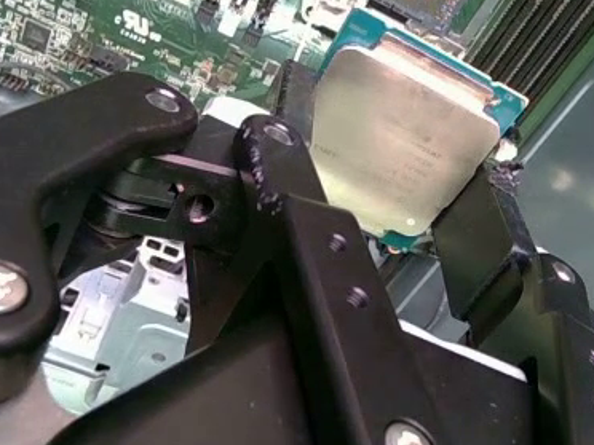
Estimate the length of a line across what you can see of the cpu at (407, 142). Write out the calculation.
True size ~ 4.2 cm
Edges: (315, 90), (471, 178)
Size in pixels = sqrt((471 - 315)**2 + (178 - 90)**2) = 179 px
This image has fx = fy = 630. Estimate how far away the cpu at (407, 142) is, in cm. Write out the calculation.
Distance = focal length * true size / size in pixels = 630 * 4.2 / 179 = 14.8 cm
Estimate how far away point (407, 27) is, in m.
0.266
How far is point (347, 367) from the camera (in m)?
0.066
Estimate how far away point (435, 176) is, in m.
0.149
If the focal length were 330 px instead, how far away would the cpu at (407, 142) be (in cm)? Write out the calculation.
Distance = focal length * true size / size in pixels = 330 * 4.2 / 179 = 7.7 cm
